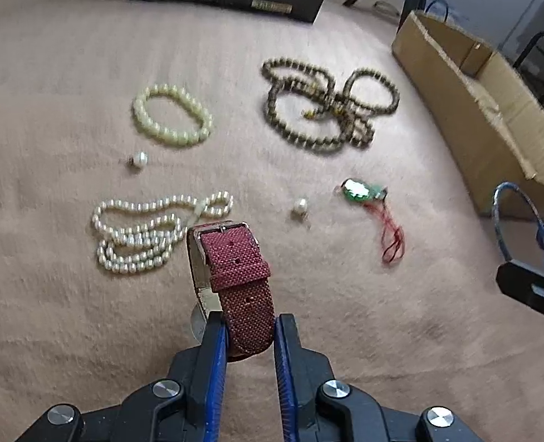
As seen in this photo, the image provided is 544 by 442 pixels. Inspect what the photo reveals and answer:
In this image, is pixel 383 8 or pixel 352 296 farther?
pixel 383 8

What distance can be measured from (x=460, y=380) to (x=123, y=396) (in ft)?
0.682

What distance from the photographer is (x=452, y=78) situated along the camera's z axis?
27.5cm

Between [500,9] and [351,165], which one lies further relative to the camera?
[500,9]

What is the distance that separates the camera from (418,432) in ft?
0.210

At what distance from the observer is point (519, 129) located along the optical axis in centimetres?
35.6

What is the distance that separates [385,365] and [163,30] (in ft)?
1.125

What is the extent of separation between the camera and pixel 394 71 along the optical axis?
35.5 centimetres

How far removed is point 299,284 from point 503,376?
0.593 ft

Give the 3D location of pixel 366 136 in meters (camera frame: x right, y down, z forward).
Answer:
(0.077, -0.069, 0.266)

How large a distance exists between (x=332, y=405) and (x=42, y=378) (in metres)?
0.148

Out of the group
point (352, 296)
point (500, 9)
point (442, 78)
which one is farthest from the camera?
point (500, 9)

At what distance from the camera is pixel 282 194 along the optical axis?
22.2 cm

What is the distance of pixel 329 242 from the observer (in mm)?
213

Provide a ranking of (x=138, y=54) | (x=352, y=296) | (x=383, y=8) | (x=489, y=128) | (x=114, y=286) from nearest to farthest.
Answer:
(x=114, y=286) → (x=352, y=296) → (x=489, y=128) → (x=138, y=54) → (x=383, y=8)

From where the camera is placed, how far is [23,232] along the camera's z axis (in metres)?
0.165

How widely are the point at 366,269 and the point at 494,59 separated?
41.2cm

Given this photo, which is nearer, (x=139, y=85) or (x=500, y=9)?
(x=139, y=85)

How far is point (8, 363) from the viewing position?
0.129m

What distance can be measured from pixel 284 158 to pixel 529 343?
0.847 feet

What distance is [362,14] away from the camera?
435 mm

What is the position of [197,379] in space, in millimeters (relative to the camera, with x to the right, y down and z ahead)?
(-19, 41, 80)

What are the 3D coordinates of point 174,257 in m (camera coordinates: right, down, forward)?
(-0.054, 0.020, 0.184)
